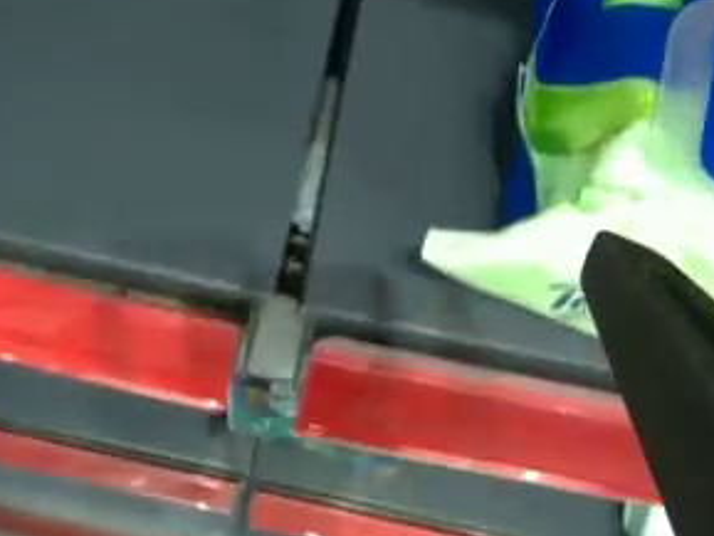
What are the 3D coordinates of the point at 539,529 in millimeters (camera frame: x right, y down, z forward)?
(135, 200, 654)

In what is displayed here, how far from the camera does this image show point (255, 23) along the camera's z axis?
28.9 cm

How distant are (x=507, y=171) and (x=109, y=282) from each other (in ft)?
0.444

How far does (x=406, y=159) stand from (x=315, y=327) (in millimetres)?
66

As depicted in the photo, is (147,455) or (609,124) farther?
(147,455)

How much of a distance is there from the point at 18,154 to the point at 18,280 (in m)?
0.043

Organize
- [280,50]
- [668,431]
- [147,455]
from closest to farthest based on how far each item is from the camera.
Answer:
[668,431], [280,50], [147,455]

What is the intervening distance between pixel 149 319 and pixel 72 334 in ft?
0.087

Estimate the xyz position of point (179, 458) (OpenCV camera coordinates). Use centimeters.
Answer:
(-14.0, 15.1, 62.9)

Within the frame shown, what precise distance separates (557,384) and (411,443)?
0.158 feet

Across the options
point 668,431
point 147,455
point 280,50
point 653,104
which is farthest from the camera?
point 147,455

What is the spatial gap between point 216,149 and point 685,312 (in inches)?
7.14

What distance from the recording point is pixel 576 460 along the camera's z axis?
0.273 m

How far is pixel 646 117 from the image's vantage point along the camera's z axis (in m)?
0.228

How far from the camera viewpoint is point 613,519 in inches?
26.28

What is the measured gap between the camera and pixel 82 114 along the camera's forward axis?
263 millimetres

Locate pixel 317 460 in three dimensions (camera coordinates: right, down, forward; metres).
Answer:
(-0.032, 0.152, 0.645)

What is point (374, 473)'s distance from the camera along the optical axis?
65.0cm

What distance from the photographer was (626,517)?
66.2 centimetres

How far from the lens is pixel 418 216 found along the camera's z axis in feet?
0.895

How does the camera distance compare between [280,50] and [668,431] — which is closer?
[668,431]

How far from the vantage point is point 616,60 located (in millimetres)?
244

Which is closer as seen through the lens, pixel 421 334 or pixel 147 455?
pixel 421 334
